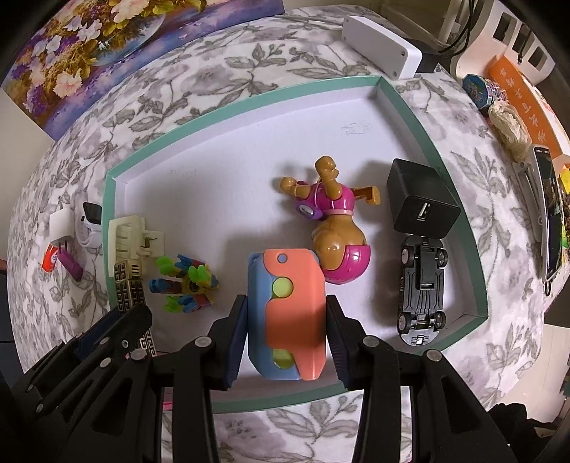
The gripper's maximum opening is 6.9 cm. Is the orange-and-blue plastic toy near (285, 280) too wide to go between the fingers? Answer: No
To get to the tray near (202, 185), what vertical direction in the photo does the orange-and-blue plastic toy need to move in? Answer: Up
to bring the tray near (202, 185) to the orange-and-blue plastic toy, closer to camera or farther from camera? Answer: Closer
